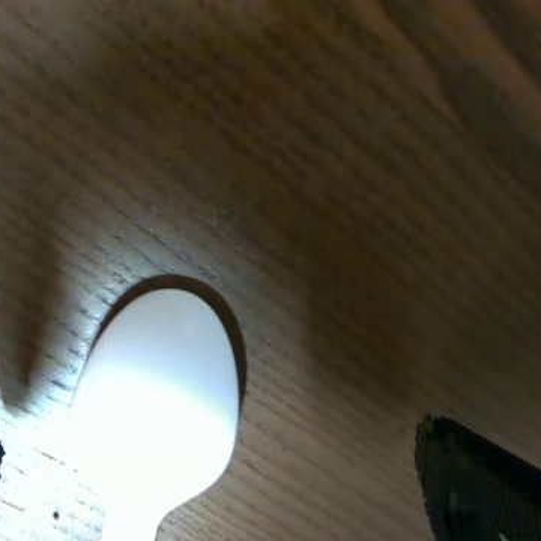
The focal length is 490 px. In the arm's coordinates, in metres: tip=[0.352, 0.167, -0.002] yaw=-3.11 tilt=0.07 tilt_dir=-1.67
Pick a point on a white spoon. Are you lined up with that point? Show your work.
White spoon: pixel (154, 423)
Where the gripper would land: (197, 426)
Gap right in the picture ~ -0.009 m
Gap up in the picture ~ 0.001 m
Picture right, in the arm's axes = (cos(yaw), sin(yaw)) = (cos(-3.11), sin(-3.11)) = (-1.000, -0.032)
Picture up, in the arm's axes = (-sin(yaw), cos(yaw)) = (0.032, -1.000)
Move = gap right * picture right + gap up * picture up = -0.009 * (-1.000, -0.032) + 0.001 * (0.032, -1.000) = (0.009, -0.001) m
Goal = tip + move = (0.352, 0.167) + (0.009, -0.001) = (0.361, 0.166) m
Length of the move = sqrt(0.009**2 + (-0.001)**2) = 0.009 m
Lined up (within 0.02 m)? 0.009 < 0.02, so yes
